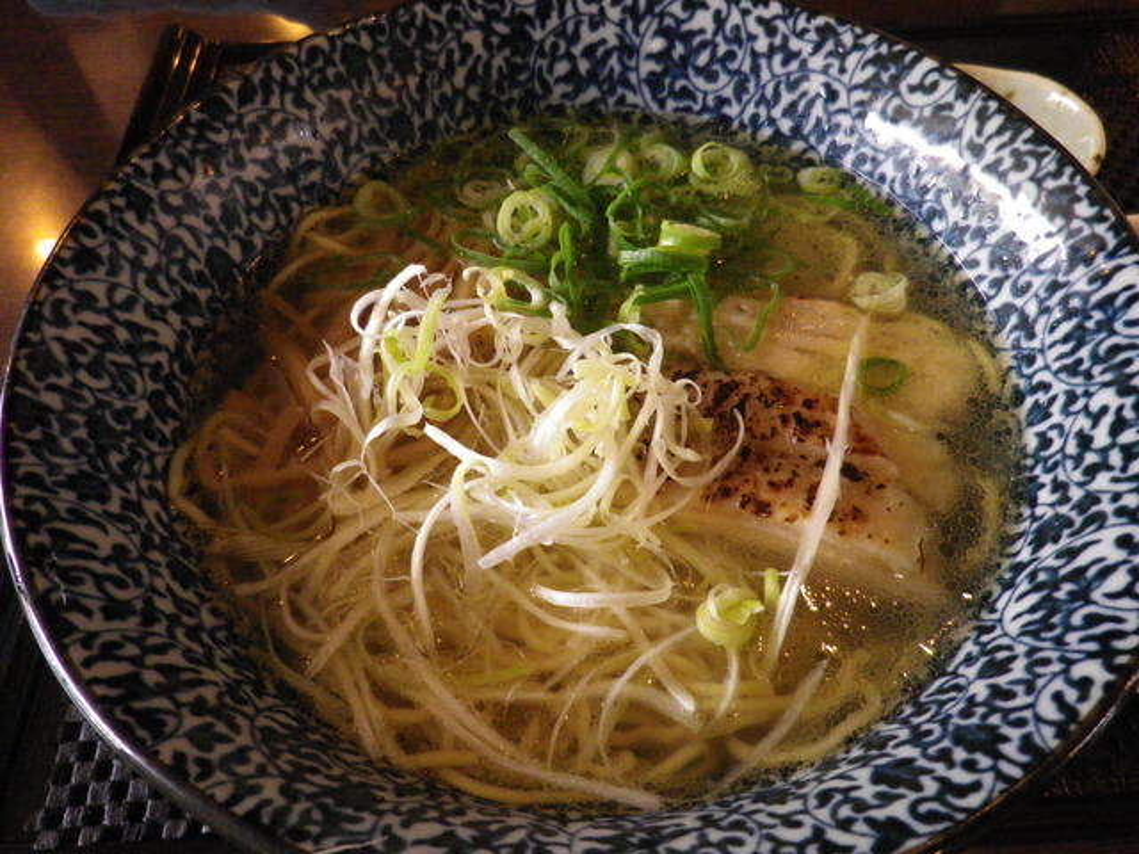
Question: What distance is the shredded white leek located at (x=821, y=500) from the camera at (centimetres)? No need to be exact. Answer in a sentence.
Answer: The camera is separated from the shredded white leek located at (x=821, y=500) by 23 cm.

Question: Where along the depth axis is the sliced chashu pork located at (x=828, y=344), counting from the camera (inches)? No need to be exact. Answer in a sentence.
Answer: From the lens, the sliced chashu pork located at (x=828, y=344) is about 10 in away.

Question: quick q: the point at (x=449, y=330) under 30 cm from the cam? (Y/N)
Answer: Y

